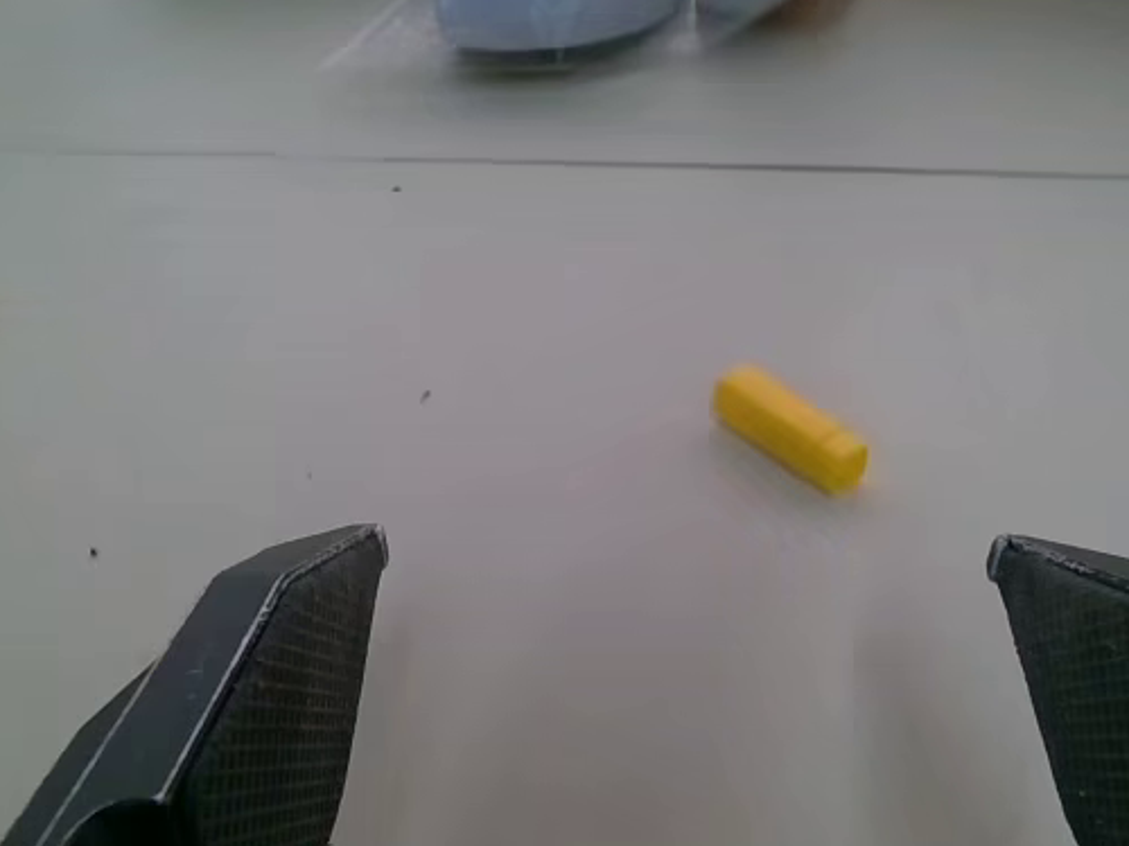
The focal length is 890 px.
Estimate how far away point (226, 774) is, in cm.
6.3
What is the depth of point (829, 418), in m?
0.169
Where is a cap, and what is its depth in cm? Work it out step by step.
Pixel: (793, 429)
Endpoints: (718, 379), (864, 481)
Span in pixels = √((864 - 718)² + (481 - 379)²) = 178 px
Physical span ≈ 3.6 cm
Distance = focal length × physical span / span in pixels = 890 × 3.6 / 178 = 18.0 cm
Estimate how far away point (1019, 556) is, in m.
0.095
